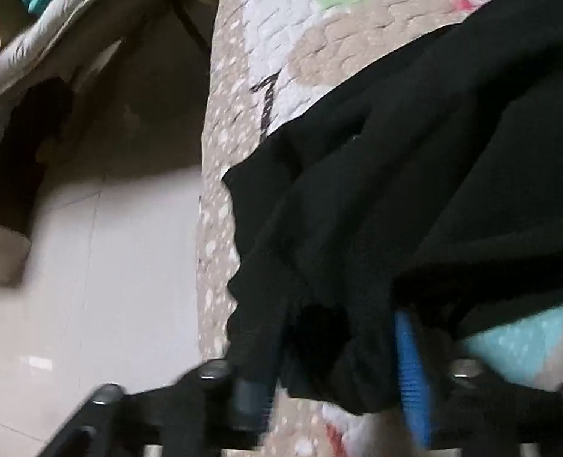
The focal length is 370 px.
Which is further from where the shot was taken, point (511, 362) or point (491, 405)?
point (511, 362)

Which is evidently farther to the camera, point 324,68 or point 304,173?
point 324,68

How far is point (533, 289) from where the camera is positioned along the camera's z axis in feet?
0.374

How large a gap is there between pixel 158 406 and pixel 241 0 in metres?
0.348

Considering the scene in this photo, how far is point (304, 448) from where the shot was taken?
0.138 m

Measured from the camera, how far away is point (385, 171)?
0.141 metres

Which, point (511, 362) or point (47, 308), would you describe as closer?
point (511, 362)

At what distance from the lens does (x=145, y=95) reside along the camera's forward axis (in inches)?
36.26

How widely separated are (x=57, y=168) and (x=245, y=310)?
104.7 cm

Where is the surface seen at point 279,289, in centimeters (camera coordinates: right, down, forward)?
(-0.1, 2.5, 14.9)

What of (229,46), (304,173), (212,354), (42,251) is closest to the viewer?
(304,173)

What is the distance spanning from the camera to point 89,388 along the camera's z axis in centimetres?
59.2

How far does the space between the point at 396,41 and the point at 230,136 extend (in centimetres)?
12.5

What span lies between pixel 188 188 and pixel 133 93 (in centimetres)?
47.1

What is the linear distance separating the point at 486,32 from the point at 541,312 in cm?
13.1

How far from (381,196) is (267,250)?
0.053m

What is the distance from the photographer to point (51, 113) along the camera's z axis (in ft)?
3.041

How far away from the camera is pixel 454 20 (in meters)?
0.188

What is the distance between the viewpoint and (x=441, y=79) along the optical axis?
137mm

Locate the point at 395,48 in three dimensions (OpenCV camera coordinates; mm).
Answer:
(65, -107, 194)

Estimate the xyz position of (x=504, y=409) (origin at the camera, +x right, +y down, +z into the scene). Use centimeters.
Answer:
(4.3, 3.8, 5.8)

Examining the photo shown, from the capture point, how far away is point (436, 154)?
132 mm

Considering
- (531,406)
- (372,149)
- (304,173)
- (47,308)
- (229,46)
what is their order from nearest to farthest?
(531,406)
(372,149)
(304,173)
(229,46)
(47,308)
